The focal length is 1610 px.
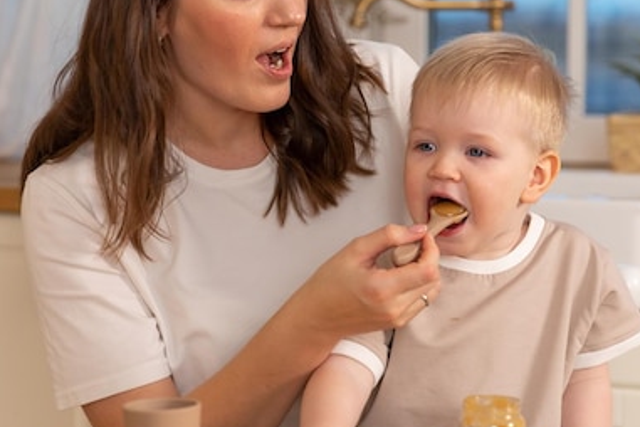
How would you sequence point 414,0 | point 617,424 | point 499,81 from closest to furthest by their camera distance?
point 499,81 < point 617,424 < point 414,0

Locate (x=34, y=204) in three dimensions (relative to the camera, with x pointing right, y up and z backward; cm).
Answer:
(-33, 1, -187)

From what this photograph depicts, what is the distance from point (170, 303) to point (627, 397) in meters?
0.85

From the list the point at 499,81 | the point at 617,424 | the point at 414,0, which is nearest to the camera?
the point at 499,81

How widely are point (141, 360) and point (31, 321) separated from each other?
94 centimetres

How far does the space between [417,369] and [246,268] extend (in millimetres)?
289

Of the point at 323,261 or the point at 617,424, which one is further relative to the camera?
the point at 617,424

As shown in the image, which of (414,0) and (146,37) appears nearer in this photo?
(146,37)

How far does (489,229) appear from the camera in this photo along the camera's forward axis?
1682 millimetres

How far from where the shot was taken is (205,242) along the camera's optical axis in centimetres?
188

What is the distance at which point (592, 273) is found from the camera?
5.66 feet

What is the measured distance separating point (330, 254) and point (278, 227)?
7 centimetres

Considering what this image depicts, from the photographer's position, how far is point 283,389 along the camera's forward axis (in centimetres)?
174

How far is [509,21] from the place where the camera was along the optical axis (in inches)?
126

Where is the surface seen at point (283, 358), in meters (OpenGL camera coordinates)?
(-0.04, -0.15, -1.70)

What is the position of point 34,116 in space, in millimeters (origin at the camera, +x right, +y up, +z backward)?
(-563, 191, -3202)

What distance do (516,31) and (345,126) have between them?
139 cm

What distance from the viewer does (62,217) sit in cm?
185

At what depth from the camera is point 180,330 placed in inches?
73.3

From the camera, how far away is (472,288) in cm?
171

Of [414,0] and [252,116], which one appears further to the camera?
[414,0]

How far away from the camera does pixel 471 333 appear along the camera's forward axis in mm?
1679

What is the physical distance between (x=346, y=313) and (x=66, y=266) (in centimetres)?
39
